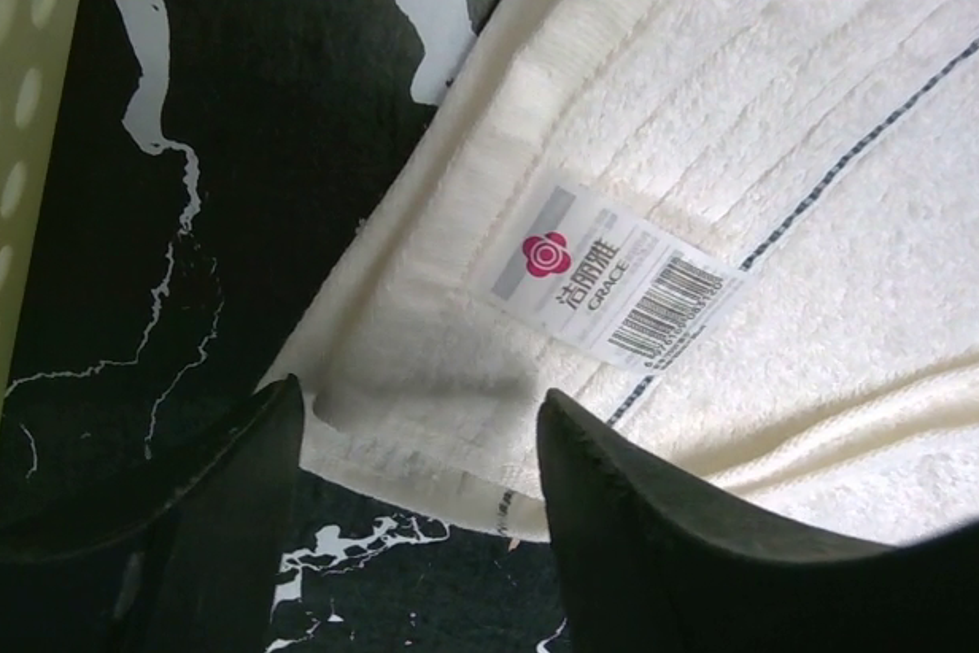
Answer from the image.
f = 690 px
> What width must the gripper clear to close on the white label @ <598, 278>?
A. 92 mm B. 64 mm C. 45 mm D. 31 mm
D
> How far is the white label @ <598, 278> to the towel @ <814, 100>?
A. 53 mm B. 78 mm C. 165 mm D. 113 mm
A
> please estimate depth for the white label @ <598, 278>
A. 36 mm B. 146 mm C. 72 mm
B
